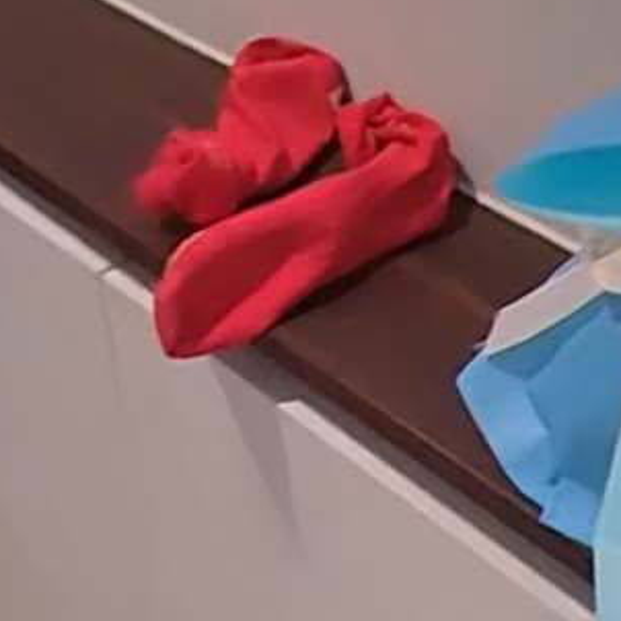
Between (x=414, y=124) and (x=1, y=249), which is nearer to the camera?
(x=414, y=124)

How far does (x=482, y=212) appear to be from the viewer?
25.98 inches

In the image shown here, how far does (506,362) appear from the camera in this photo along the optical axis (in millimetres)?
504

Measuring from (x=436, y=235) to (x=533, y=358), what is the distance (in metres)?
0.150

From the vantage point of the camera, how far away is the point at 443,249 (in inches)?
24.65

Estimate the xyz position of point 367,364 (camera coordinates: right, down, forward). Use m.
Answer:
(0.030, 0.028, 0.615)

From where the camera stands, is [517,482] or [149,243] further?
[149,243]

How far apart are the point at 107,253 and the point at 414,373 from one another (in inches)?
7.32

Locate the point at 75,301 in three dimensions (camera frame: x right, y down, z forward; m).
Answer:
(-0.286, -0.011, 1.458)

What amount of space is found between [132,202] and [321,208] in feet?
0.349

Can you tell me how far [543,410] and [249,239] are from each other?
17.3 cm

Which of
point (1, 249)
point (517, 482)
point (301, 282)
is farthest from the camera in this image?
point (1, 249)

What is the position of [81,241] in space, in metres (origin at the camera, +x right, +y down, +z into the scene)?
(-0.130, -0.039, 0.682)

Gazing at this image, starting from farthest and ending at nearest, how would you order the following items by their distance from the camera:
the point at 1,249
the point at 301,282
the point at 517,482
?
1. the point at 1,249
2. the point at 301,282
3. the point at 517,482

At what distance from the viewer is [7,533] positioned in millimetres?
1543

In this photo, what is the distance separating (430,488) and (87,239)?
0.801 ft

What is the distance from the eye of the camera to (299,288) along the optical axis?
59.5 centimetres

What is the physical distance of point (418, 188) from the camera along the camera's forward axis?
0.619 metres

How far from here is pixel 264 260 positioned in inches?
23.09

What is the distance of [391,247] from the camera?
0.622 meters

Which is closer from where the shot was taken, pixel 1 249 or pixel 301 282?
pixel 301 282

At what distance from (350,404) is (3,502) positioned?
43.26 inches

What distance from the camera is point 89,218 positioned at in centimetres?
64.9
